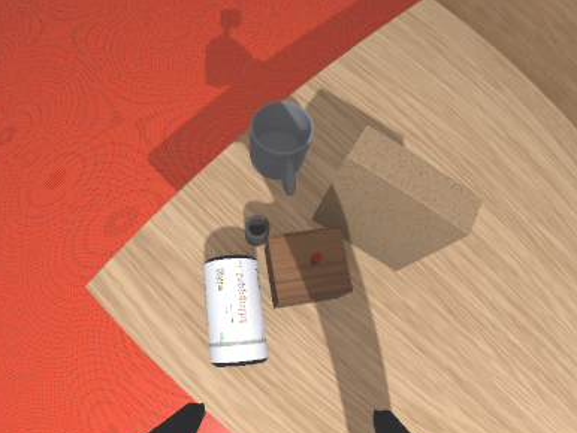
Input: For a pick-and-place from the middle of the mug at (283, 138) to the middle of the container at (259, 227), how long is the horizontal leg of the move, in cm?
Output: 12.0 cm
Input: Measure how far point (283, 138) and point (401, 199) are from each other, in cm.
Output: 24.5 cm
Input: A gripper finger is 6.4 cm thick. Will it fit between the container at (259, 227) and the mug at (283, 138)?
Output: no
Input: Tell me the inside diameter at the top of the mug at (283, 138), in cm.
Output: 7.2 cm
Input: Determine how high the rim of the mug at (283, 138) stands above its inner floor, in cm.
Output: 7.1 cm
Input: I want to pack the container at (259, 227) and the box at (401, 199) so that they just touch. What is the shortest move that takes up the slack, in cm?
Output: 6.1 cm
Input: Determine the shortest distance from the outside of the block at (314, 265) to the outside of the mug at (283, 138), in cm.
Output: 5.6 cm
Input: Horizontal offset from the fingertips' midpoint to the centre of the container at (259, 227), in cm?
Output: 16.3 cm
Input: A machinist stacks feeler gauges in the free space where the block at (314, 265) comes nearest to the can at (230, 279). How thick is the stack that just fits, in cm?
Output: 1.2 cm
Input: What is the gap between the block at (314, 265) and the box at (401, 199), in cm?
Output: 1.5 cm
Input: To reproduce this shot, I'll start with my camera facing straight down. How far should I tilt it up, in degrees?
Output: 19 degrees
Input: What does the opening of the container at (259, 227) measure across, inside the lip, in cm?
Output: 2.1 cm
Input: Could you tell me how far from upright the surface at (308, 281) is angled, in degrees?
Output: 90 degrees
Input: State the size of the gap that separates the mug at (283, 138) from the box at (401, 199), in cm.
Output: 3.4 cm
